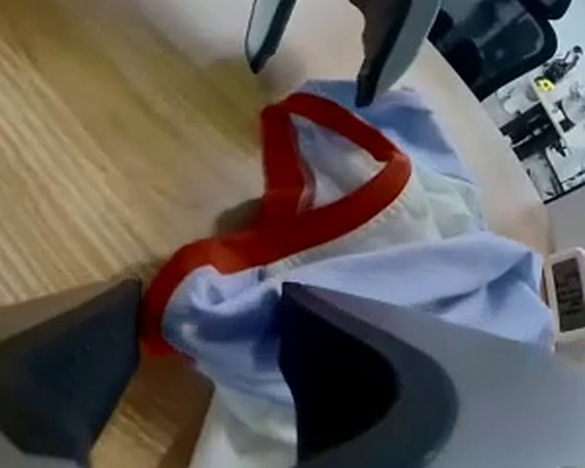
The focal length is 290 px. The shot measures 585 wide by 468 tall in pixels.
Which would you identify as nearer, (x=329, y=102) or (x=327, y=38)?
(x=329, y=102)

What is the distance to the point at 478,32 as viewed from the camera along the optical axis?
75.5cm

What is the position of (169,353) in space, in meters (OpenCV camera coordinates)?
(-0.045, 0.049, 0.112)

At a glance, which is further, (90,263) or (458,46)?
(458,46)

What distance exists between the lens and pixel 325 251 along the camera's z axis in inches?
5.54

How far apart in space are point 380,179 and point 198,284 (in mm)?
101

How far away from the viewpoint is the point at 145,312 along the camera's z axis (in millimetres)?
105

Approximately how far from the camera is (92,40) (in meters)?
0.116

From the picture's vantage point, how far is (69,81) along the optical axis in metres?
0.107

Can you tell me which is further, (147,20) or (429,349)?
(147,20)

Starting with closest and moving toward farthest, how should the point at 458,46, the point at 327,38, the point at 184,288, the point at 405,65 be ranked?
the point at 184,288, the point at 405,65, the point at 327,38, the point at 458,46

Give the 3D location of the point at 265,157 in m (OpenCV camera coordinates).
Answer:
(-0.015, -0.044, 0.171)

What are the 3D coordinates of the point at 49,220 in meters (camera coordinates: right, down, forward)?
(-0.097, 0.001, 0.097)

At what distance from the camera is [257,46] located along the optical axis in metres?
0.152

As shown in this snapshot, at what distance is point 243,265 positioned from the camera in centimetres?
12.8

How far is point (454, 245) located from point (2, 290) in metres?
0.205

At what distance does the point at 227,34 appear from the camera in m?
0.180

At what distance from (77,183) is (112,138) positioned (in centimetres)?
2.9

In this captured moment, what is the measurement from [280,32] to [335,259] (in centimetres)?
13.4

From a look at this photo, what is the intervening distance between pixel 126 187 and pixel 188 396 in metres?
0.095

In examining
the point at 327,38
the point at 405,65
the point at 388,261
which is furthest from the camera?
the point at 327,38

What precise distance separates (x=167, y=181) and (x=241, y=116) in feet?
0.220

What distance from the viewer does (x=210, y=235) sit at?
0.141 meters
